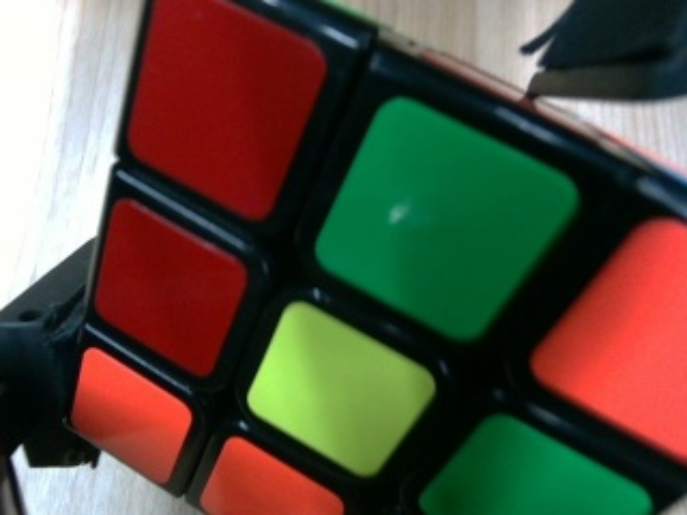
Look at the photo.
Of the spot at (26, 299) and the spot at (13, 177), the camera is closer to the spot at (26, 299).
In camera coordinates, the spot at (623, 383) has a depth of 1.4 inches.
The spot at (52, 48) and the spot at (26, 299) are 3.8 inches apart.
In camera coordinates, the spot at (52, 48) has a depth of 4.7 inches.
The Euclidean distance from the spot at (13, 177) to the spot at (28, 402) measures 3.1 inches.
